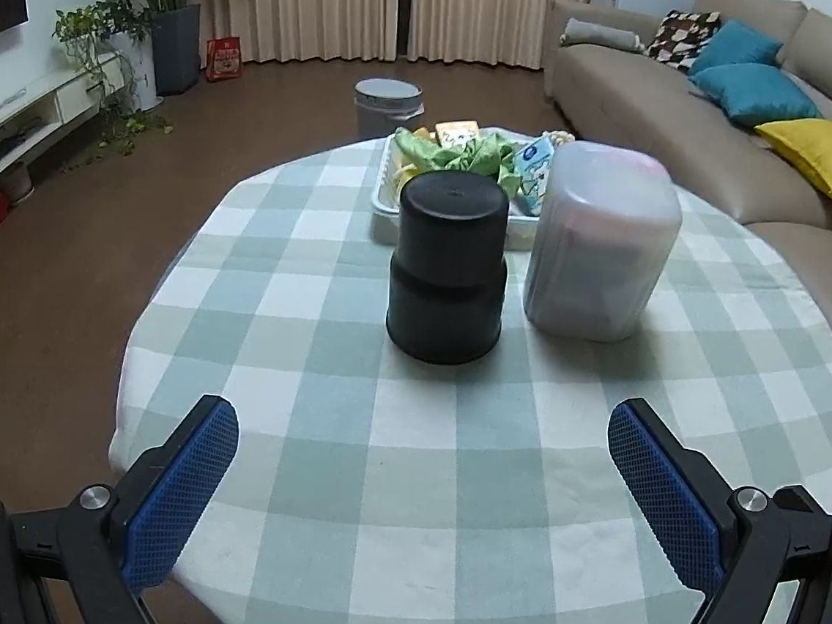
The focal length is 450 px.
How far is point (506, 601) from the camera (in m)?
0.19
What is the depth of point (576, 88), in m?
1.73
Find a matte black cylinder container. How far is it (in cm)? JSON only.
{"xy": [448, 267], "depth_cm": 27.4}
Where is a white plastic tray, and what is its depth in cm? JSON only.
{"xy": [384, 205], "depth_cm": 43.9}
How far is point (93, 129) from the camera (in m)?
1.86
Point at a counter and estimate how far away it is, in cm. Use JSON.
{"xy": [461, 502], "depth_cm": 23.4}
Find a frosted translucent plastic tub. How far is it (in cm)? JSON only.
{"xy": [600, 245], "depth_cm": 27.3}
